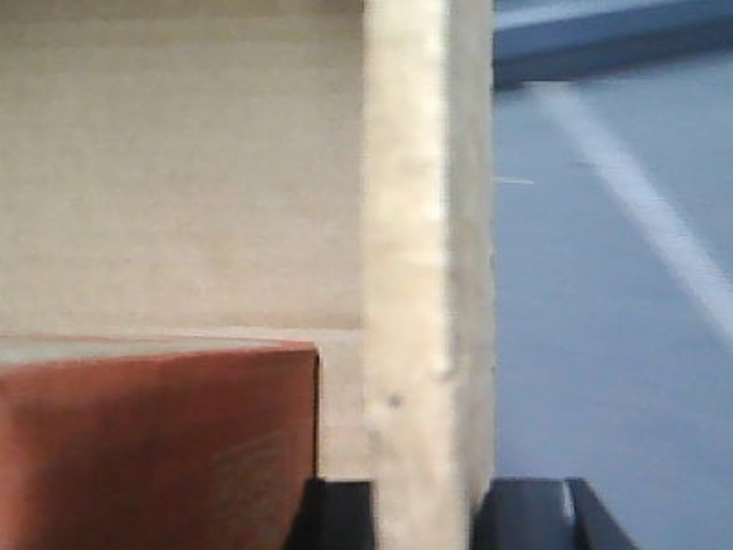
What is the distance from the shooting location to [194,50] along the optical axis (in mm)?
287

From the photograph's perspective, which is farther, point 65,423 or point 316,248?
point 316,248

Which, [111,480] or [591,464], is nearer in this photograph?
[111,480]

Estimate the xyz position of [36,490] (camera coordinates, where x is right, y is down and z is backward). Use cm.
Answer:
(-3.6, 2.4, -10.5)

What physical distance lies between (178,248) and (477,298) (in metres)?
0.20

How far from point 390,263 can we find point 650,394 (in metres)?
0.62

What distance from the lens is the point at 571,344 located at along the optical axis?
2.337 feet

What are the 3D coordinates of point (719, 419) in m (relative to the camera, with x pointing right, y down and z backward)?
(0.251, 0.104, -0.634)

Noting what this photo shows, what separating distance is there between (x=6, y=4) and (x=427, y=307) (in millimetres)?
260

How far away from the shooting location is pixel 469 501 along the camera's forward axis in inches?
3.32

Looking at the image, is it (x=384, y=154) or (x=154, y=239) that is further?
(x=154, y=239)

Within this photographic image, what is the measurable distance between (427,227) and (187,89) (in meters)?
0.22

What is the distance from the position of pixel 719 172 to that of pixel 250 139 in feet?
2.27

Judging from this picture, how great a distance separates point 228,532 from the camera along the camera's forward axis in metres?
0.15

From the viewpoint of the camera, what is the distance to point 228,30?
0.28 m

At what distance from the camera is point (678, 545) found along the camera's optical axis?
1.816ft

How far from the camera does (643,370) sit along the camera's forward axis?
0.68m

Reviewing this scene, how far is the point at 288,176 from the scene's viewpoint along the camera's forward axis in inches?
11.02

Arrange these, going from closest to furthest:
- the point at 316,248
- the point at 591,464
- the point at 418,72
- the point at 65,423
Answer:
the point at 418,72 < the point at 65,423 < the point at 316,248 < the point at 591,464

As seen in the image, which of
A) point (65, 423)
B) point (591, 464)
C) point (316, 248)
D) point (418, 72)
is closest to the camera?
point (418, 72)

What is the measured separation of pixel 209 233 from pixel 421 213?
0.21 meters

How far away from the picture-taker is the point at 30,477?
0.10 m

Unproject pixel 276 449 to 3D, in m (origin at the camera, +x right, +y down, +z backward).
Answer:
(-0.019, 0.037, -0.192)
